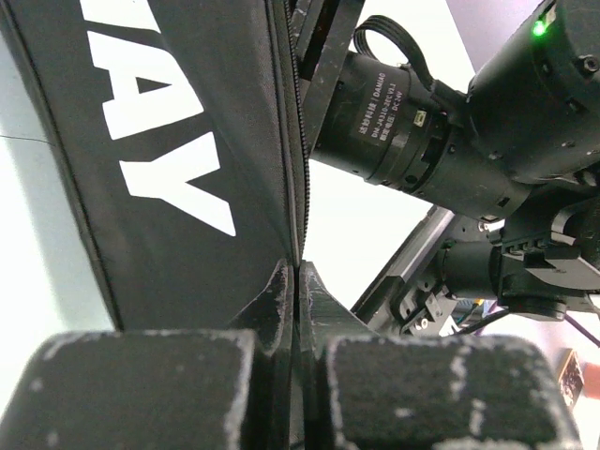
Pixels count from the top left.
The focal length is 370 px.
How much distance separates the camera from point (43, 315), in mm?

around 201 millimeters

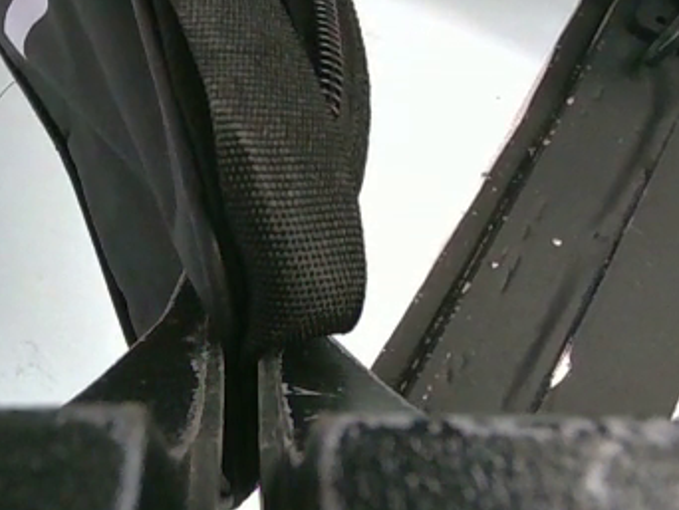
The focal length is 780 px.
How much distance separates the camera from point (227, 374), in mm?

around 91 millimeters

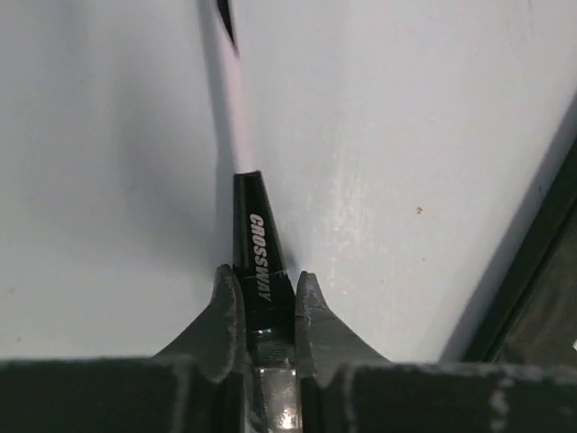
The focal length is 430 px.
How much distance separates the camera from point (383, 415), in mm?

around 35 millimeters

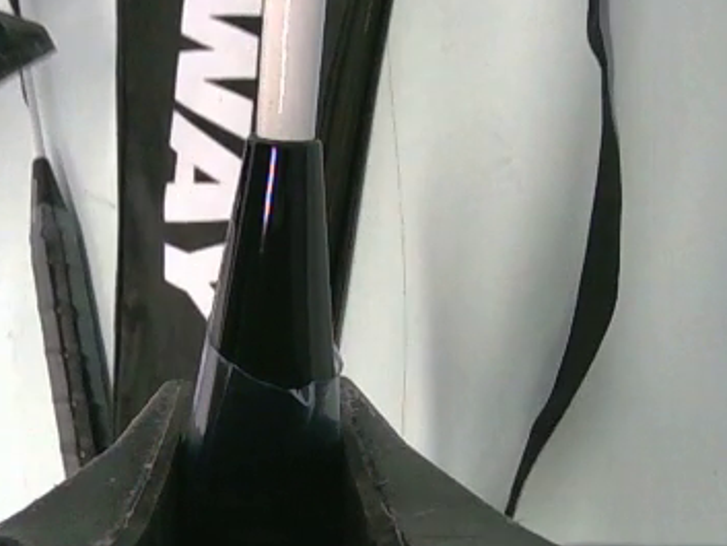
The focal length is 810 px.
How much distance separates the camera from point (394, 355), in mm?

around 275 millimeters

